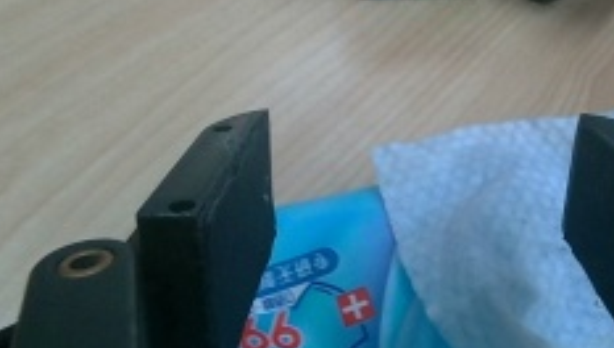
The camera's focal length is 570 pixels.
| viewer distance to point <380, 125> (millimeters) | 216 |
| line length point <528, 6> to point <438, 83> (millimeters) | 66 |
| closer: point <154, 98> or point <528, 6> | point <154, 98> |
